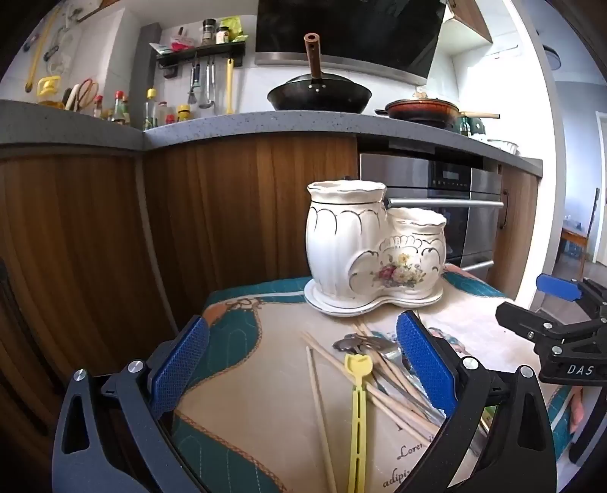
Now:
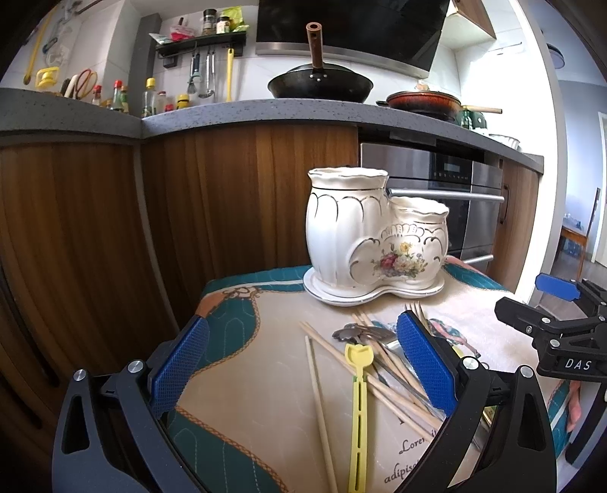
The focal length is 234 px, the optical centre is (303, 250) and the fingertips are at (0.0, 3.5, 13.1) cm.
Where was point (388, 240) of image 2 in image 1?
[386, 252]
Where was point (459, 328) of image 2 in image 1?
[458, 335]
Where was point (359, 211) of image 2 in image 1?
[358, 224]
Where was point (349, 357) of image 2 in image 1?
[349, 367]
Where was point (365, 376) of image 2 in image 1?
[364, 385]
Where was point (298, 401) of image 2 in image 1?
[299, 409]
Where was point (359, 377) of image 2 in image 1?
[358, 385]
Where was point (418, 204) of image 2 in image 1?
[416, 216]
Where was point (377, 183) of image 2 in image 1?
[375, 196]
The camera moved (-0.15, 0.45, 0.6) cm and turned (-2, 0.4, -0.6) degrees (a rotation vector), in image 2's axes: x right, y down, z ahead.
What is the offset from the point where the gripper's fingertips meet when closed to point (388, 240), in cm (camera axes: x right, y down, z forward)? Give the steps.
In image 1: (386, 252)
Lens distortion: small
Without the rotation = (386, 252) rotated by (2, -0.4, 0.6) degrees = (384, 245)
Shift in y = 245 - 240 = 5 px, too small to triangulate
Depth by eye ≈ 22.6 cm
Right of the camera ≈ 8.6 cm
Down from the camera ≈ -1.0 cm
Offset = (right, down, depth) - fingertips = (8.6, -1.0, 22.6) - (0.0, 3.5, 13.1) = (8.6, -4.5, 9.5) cm
Would closing now pinch that exact spot? no
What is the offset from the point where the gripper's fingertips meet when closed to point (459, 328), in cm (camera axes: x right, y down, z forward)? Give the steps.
In image 1: (458, 335)
Lens distortion: too large to triangulate
Depth by eye ≈ 20.7 cm
Right of the camera ≈ 17.4 cm
Down from the camera ≈ 8.6 cm
Offset = (right, down, depth) - fingertips = (17.4, 8.6, 20.7) - (0.0, 3.5, 13.1) = (17.4, 5.1, 7.6) cm
Would closing now pinch that exact spot? no
